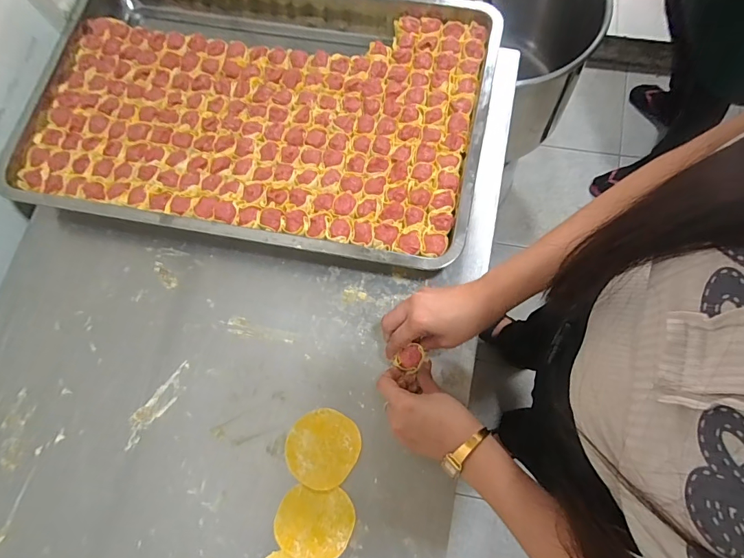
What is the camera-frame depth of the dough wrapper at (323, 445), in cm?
47.0
